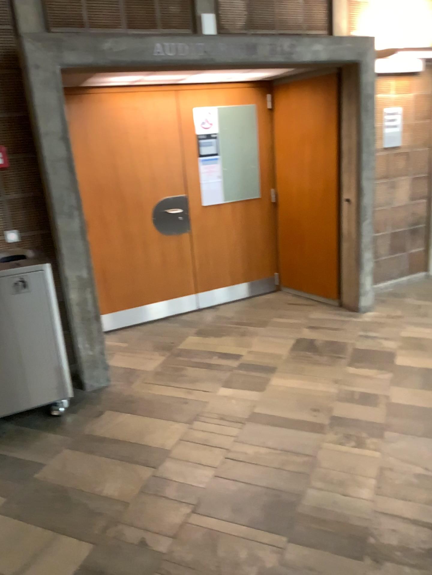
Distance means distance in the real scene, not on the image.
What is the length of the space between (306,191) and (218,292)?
1316 millimetres

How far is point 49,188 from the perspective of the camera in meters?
2.96

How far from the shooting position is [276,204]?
479 cm

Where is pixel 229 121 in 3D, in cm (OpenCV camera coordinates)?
(14, -150, 445)

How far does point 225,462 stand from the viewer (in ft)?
8.00

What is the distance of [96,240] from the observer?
4152 millimetres

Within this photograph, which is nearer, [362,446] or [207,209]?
[362,446]

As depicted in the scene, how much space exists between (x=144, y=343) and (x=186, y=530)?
2.10 m

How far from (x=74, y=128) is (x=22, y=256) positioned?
121 centimetres

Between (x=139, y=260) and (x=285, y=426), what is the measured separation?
2249mm

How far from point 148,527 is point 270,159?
3.61 metres

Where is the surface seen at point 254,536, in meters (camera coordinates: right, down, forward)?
(0.16, 1.06, 1.97)

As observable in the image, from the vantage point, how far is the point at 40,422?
2.94m

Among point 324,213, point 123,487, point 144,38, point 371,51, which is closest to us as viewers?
point 123,487

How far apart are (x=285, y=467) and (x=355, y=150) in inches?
105

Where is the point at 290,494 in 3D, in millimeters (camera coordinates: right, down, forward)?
(346, 980, 2180)

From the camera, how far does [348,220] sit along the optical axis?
4.14 m

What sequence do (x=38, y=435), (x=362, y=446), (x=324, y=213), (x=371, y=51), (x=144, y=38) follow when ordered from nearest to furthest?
(x=362, y=446), (x=38, y=435), (x=144, y=38), (x=371, y=51), (x=324, y=213)

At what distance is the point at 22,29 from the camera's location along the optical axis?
9.30 ft

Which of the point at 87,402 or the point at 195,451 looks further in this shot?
the point at 87,402

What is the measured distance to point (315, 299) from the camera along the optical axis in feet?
15.3

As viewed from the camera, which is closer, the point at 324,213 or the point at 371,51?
the point at 371,51

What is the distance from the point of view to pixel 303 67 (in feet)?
11.9
